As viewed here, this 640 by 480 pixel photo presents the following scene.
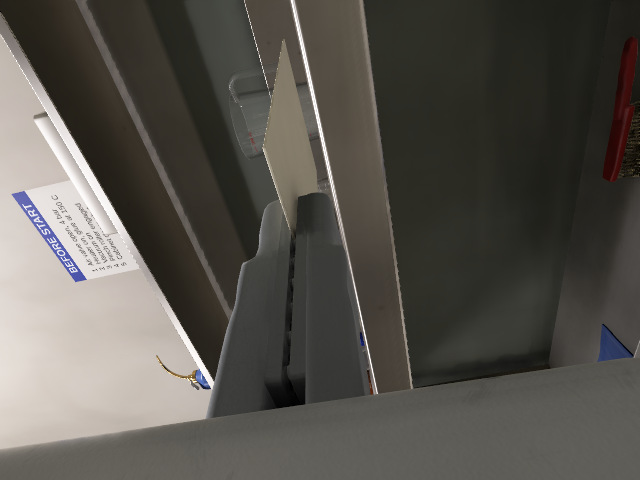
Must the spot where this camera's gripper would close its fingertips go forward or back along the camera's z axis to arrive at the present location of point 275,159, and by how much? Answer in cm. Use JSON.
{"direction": "back", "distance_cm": 4.9}

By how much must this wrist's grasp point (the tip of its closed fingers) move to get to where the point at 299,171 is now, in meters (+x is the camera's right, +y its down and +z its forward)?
(-0.002, -0.010, -0.002)

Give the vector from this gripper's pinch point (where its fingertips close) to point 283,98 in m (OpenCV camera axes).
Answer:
(-0.007, -0.036, -0.008)

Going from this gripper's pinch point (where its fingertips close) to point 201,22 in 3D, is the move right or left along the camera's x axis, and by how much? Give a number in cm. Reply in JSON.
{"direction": "left", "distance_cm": 24.5}

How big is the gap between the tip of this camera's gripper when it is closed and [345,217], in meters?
0.126

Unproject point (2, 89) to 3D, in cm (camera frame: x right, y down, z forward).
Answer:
(-71.6, -33.9, 82.7)

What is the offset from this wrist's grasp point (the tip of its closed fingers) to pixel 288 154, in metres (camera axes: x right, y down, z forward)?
(-0.004, -0.012, -0.023)

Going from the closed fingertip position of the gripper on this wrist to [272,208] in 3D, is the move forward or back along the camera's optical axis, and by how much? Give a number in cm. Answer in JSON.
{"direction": "back", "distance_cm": 2.6}

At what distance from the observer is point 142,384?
4.506 ft

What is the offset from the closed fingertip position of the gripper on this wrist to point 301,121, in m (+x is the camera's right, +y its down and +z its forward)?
(-0.003, -0.046, 0.048)

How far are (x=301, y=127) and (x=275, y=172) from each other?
0.333ft

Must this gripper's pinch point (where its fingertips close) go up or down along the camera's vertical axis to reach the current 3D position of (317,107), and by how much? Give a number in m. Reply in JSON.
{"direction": "up", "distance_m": 0.065}

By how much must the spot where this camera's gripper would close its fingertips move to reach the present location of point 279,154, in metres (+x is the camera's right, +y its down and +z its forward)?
(-0.005, -0.008, -0.041)

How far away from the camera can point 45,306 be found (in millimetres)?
1157

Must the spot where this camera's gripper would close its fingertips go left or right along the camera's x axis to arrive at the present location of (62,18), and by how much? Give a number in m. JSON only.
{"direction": "left", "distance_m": 0.475}

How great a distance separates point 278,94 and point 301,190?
3.4cm

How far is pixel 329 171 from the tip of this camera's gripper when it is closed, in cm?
11.0

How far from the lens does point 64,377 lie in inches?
52.47

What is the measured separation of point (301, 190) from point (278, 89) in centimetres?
3.6

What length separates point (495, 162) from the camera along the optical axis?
3.206 feet
